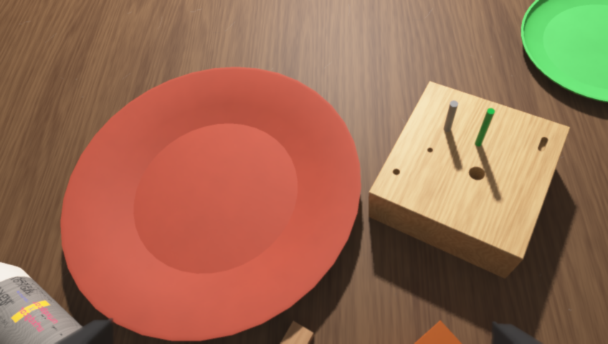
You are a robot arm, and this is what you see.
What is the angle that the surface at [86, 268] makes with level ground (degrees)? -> roughly 22 deg
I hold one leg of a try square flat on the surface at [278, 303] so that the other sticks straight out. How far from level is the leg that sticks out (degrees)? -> roughly 68 deg
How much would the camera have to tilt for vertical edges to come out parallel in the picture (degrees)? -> roughly 60 deg
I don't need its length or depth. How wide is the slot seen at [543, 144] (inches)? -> roughly 0.2 in
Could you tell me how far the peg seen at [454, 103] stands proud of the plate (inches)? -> roughly 1.2 in
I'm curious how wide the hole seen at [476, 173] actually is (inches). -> roughly 0.4 in
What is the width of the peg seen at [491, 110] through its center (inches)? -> roughly 0.2 in
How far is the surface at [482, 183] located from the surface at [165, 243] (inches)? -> roughly 9.7 in
